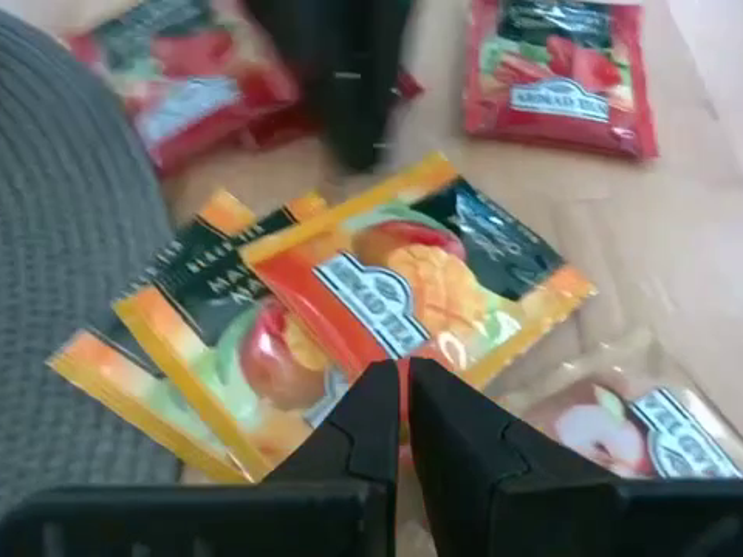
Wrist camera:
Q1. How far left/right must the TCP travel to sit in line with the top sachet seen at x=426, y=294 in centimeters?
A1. 0.9 centimetres right.

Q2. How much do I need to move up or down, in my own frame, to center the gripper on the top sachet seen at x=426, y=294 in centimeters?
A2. 0.7 centimetres up.

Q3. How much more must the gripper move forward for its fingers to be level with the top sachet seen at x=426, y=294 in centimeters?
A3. 2.8 centimetres.

